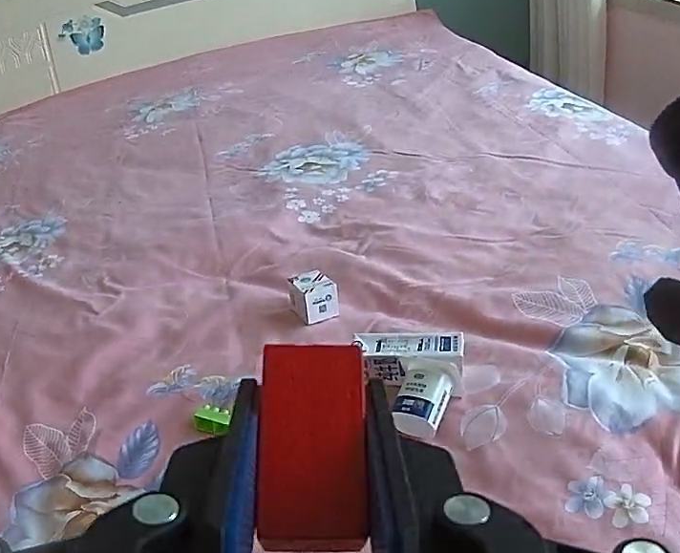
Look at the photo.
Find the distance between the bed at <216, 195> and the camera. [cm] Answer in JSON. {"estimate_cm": 106.0}
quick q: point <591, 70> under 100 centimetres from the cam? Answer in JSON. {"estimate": false}
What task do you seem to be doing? I seem to be picking up or moving a red block over the bed.
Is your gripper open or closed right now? Closed around a red block.
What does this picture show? My gripper holds a red block above a bed with a pink floral cover, on which lie a small white box, a flat white-and-blue box, a white bottle and a green toy brick.
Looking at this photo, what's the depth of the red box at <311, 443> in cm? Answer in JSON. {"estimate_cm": 10.3}
